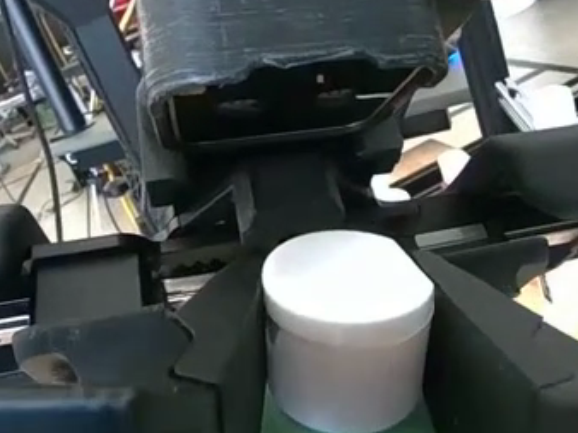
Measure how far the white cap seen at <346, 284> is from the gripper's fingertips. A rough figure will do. That's about 2 centimeters.
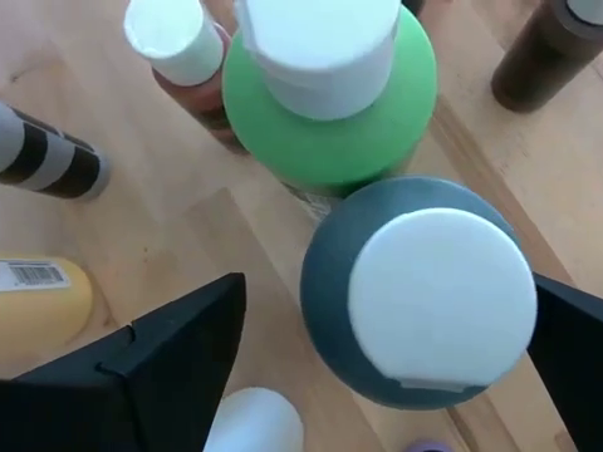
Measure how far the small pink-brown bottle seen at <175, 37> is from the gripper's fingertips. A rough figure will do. That's about 11 centimeters.
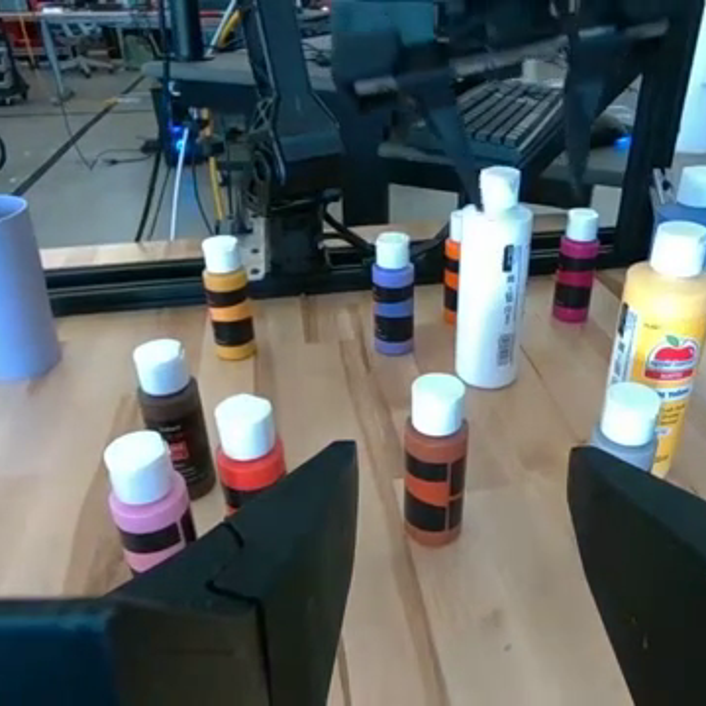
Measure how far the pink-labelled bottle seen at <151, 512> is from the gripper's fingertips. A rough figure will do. That's about 22 centimeters.
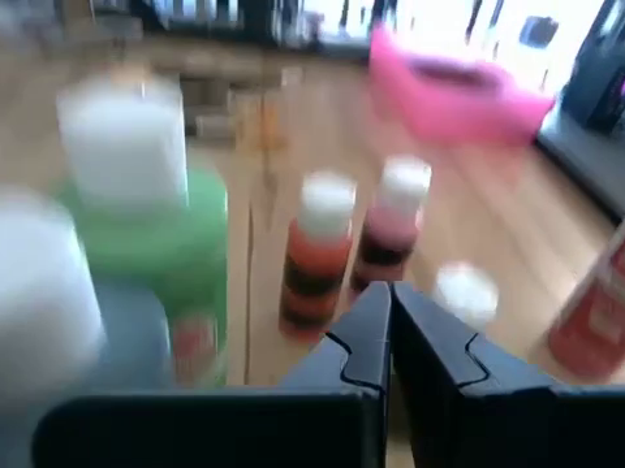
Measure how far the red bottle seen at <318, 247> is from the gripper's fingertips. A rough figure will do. That's about 10 centimeters.
